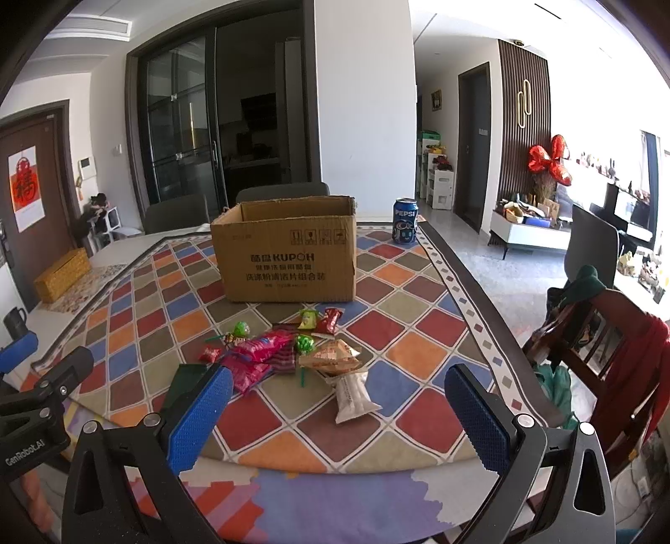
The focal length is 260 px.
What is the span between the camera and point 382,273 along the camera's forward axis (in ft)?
1.713

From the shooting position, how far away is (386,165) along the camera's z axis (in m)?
1.471

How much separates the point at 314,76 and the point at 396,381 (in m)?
1.635

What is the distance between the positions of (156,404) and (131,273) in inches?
21.35

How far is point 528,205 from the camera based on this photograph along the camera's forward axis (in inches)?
75.56

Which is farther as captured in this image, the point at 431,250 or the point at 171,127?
the point at 171,127

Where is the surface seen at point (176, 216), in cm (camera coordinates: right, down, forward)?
(-74.2, -33.1, 98.1)

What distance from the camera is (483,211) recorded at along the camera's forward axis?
2.541m

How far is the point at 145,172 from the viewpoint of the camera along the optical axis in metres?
1.525

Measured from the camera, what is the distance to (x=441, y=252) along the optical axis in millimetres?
598

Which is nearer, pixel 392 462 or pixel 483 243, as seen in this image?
pixel 392 462

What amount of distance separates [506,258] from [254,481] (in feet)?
8.809

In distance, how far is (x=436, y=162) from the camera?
132.59 inches

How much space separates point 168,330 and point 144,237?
0.800 meters

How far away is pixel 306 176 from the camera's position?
1.645 metres

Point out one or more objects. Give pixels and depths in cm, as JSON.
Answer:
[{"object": "Pepsi can", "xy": [405, 220], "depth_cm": 60.7}, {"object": "white packet", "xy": [352, 396], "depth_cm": 25.6}]

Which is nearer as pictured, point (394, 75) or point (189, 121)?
point (394, 75)

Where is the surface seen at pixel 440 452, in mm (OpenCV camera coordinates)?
(103, 166, 208)
